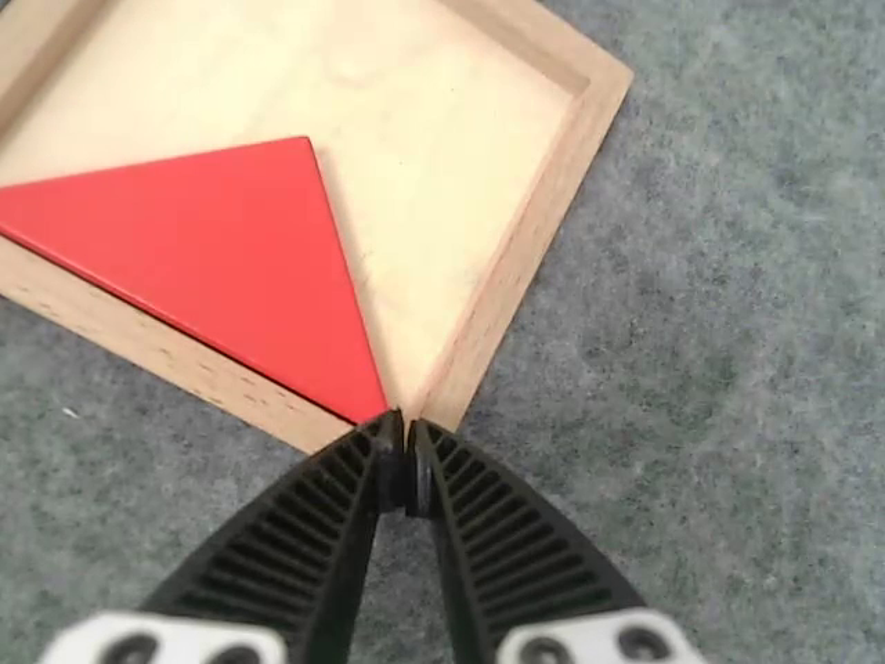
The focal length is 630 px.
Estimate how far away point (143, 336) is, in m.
0.124
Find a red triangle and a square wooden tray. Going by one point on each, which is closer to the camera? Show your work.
Red triangle: pixel (219, 242), depth ~ 12.9 cm
Square wooden tray: pixel (457, 116), depth ~ 15.6 cm
Compare the depths: 12.9 < 15.6
Closer: red triangle
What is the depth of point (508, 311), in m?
0.152
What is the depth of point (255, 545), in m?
0.089
